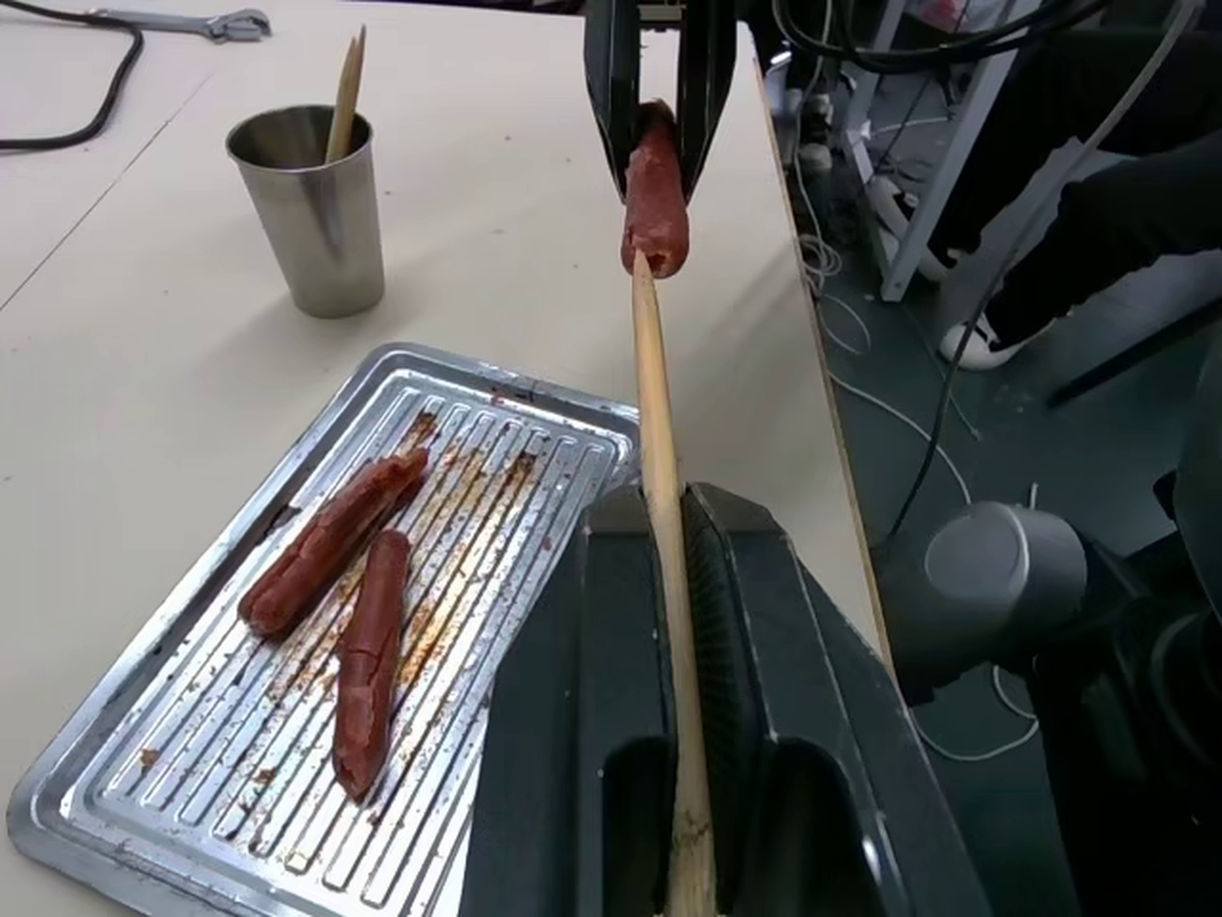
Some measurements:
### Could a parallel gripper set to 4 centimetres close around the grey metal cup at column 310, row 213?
No.

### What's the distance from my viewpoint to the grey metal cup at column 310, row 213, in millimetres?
About 339 millimetres.

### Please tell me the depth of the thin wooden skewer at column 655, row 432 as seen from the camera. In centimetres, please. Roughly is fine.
About 11 centimetres.

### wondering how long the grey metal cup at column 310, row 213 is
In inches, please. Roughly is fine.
About 4 inches.

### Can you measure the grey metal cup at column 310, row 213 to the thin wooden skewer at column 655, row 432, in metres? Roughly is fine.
About 0.29 metres.

